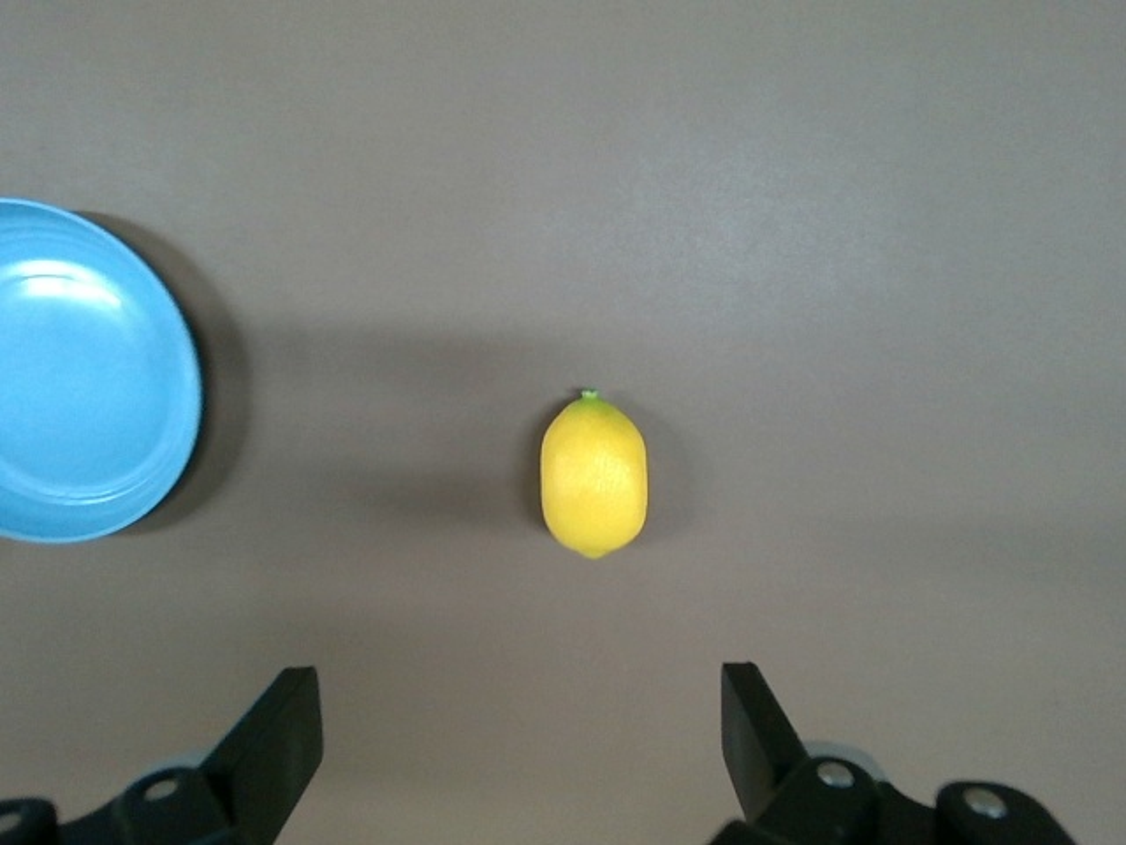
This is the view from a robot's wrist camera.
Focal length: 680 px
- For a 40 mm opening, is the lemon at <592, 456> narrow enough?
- No.
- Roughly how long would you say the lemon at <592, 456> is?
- 91 mm.
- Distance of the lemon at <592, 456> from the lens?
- 353 mm.
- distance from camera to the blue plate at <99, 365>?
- 403 mm.
